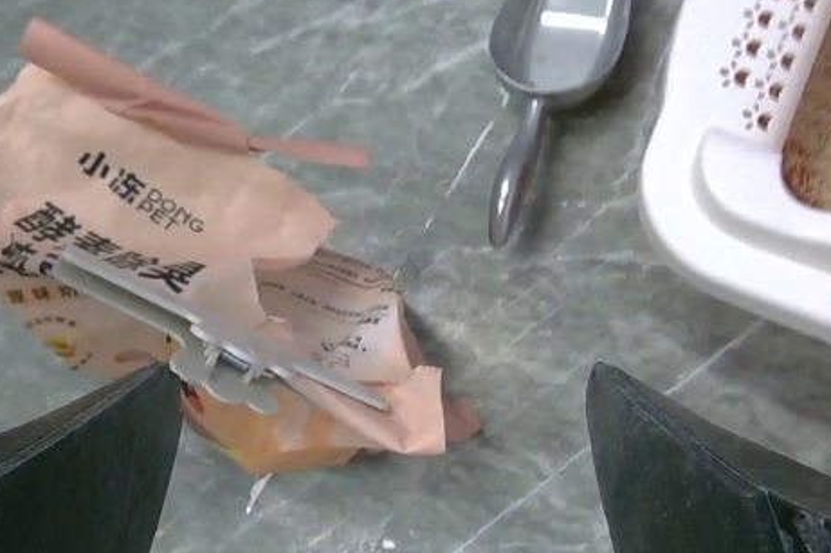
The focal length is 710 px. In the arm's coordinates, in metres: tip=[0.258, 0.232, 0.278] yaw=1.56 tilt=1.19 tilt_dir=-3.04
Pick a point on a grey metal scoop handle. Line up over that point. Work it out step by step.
Grey metal scoop handle: at (514, 175)
Going straight down, the gripper lands at: (530, 461)
Error right in the picture ≈ 0.003 m
Error up in the picture ≈ 0.154 m
Picture right, in the arm's axes = (cos(yaw), sin(yaw)) = (cos(1.56), sin(1.56)) = (0.011, 1.000)
Picture up, in the arm's axes = (-sin(yaw), cos(yaw)) = (-1.000, 0.011)
Move = error right × picture right + error up × picture up = 0.003 × (0.011, 1.000) + 0.154 × (-1.000, 0.011) = (-0.154, 0.005) m
Target = tip + move = (0.258, 0.232) + (-0.154, 0.005) = (0.104, 0.237) m
Length of the move = √((-0.154)² + 0.005²) = 0.154 m
Lined up to begin with (within 0.02 m)? 0.154 ≥ 0.02, so no
